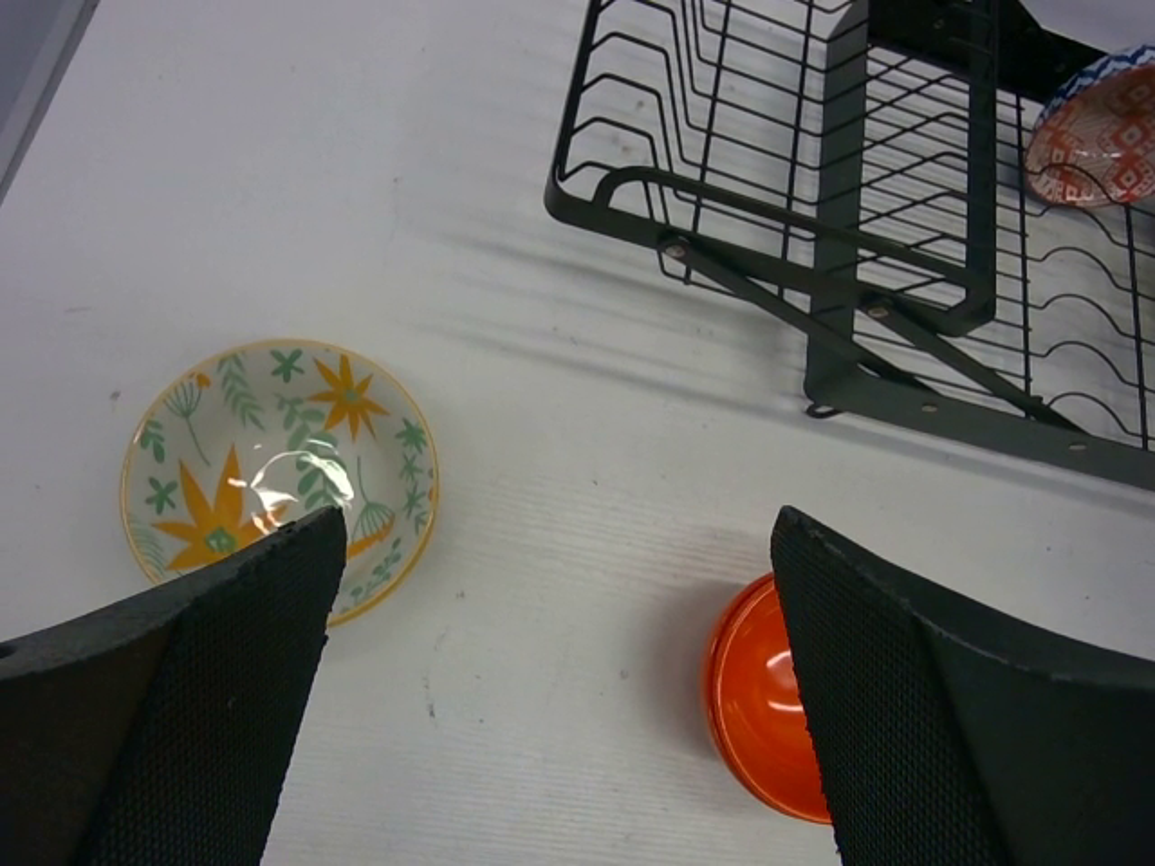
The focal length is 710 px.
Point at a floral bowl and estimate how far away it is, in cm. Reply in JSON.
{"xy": [278, 432], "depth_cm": 32.6}
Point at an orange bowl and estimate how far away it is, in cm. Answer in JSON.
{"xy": [755, 717], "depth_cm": 33.8}
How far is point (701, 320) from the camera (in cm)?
42.2
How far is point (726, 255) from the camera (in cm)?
29.6
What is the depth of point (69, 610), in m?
0.312
